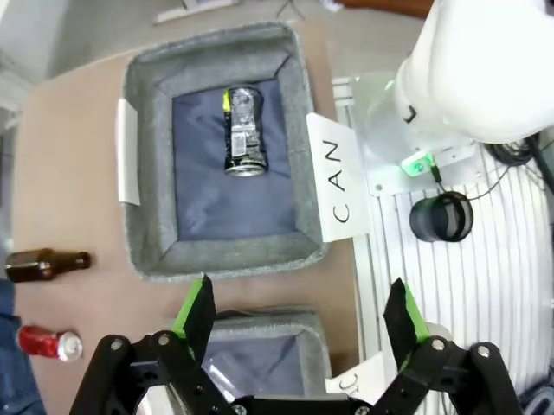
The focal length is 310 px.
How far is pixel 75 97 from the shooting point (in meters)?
0.382

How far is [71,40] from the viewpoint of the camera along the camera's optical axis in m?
1.331

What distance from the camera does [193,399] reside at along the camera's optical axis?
7.2 cm

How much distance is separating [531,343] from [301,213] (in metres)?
0.552

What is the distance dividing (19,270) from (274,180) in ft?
1.355

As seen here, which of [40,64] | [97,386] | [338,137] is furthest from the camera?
[40,64]

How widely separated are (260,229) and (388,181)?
257 mm

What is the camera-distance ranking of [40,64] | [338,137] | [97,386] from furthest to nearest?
[40,64] → [338,137] → [97,386]

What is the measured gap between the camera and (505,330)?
0.478 m

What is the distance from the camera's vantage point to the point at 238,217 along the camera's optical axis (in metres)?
0.390

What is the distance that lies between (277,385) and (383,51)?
1493mm

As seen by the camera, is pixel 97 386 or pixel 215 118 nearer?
pixel 97 386

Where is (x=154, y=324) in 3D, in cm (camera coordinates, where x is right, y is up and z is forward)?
(-16.4, -12.9, 36.1)

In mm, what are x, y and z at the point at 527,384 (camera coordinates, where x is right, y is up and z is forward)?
(515, -340, 449)

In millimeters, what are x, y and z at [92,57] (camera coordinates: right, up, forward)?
(-1058, 918, 1332)

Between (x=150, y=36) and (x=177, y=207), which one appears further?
(x=150, y=36)

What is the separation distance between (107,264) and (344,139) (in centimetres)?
33.8

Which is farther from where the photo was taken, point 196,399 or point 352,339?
point 352,339

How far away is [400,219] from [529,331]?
0.376 meters

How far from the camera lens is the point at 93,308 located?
1.173 feet

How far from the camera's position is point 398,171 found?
1.720 ft

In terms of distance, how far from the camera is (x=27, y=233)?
36.3 centimetres

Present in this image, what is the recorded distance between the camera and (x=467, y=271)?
1.646 feet
